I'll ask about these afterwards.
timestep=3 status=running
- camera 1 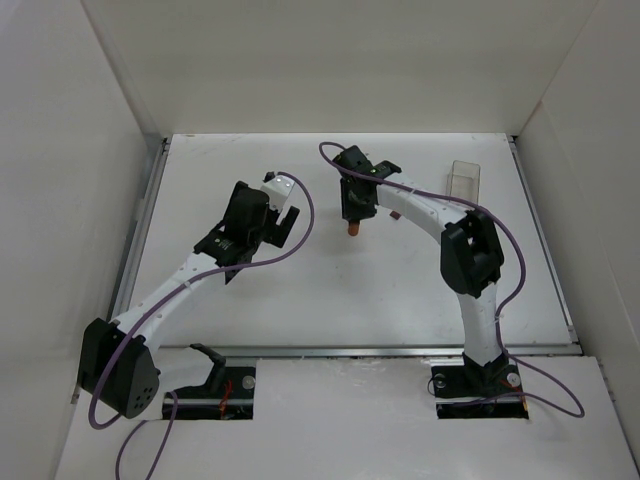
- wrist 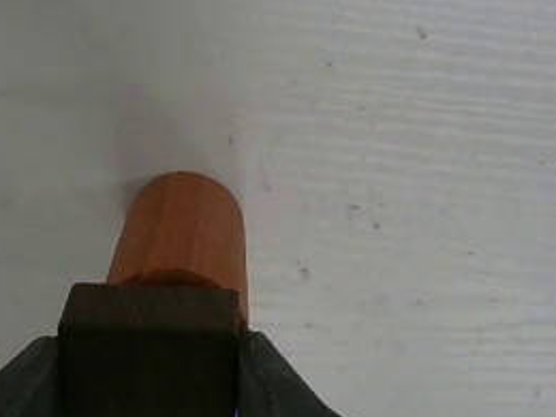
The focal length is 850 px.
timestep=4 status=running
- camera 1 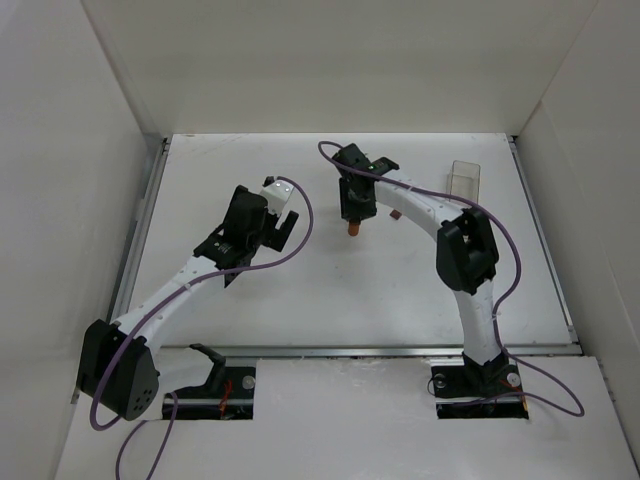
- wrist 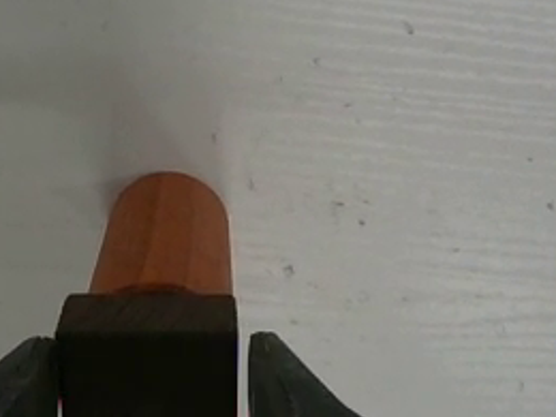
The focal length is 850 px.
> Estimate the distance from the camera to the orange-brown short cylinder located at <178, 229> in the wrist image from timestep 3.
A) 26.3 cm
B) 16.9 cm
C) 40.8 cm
B
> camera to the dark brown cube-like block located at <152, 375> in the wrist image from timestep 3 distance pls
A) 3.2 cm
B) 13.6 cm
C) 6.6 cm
B
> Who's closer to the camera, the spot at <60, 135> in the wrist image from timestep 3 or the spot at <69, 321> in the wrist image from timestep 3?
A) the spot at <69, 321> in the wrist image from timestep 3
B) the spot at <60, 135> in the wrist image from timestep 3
A
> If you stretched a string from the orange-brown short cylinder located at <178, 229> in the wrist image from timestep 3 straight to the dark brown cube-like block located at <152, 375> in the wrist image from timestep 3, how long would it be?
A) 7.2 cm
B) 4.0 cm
B
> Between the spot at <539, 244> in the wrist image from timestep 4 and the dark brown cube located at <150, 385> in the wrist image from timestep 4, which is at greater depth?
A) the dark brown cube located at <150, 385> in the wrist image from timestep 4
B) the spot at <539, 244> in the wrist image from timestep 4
B
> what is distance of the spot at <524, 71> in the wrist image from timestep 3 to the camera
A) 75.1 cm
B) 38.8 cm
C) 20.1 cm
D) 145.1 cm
C
